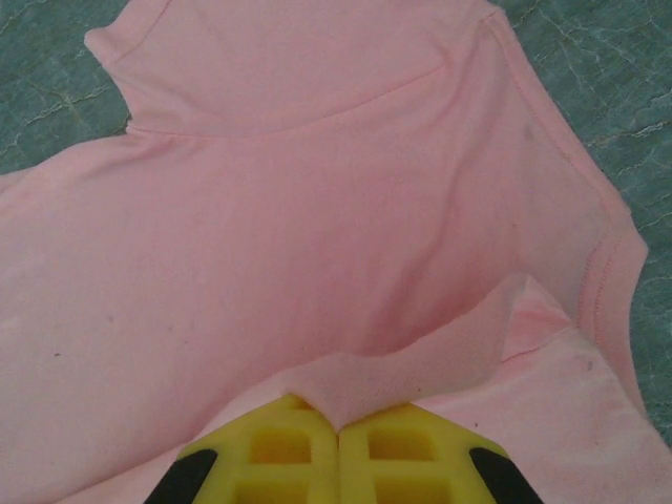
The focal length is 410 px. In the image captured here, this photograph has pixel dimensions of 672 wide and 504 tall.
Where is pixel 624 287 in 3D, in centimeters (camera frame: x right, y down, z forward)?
(14.1, 1.9, 20.2)

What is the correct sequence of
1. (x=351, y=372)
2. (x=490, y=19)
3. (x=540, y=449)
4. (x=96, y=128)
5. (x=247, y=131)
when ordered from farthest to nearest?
(x=96, y=128), (x=247, y=131), (x=490, y=19), (x=540, y=449), (x=351, y=372)

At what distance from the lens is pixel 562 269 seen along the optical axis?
0.680ft

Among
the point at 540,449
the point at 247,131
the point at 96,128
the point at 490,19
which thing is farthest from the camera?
the point at 96,128

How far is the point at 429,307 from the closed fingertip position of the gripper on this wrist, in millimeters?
136

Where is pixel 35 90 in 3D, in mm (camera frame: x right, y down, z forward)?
(-204, -106, 272)

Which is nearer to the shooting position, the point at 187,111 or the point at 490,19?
the point at 490,19

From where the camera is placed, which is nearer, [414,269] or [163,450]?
[414,269]

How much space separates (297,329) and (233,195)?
87 mm

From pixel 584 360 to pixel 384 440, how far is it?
0.524ft

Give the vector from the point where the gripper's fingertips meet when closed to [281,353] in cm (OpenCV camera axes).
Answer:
(-3.4, 2.6, 14.5)

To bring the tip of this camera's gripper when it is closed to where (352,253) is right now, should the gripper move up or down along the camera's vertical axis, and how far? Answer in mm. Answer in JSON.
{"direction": "up", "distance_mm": 32}

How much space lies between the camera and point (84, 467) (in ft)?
0.876

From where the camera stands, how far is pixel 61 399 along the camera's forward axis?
270 mm

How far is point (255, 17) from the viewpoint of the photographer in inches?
9.42

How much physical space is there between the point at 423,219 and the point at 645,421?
0.458ft

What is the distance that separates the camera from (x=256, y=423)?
0.072m

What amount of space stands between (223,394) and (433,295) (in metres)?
0.138

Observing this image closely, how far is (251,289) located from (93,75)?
0.571 feet

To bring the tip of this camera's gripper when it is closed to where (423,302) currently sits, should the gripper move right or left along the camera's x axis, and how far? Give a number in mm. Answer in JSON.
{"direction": "right", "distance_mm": 45}

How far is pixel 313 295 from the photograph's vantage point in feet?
0.768

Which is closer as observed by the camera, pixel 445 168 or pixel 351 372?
pixel 351 372

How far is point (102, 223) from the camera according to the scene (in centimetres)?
26.2

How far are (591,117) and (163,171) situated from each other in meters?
0.241

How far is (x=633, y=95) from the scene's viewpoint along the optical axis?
200 mm

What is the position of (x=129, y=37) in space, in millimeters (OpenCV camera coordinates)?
(-133, -133, 256)

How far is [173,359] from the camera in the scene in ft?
0.829
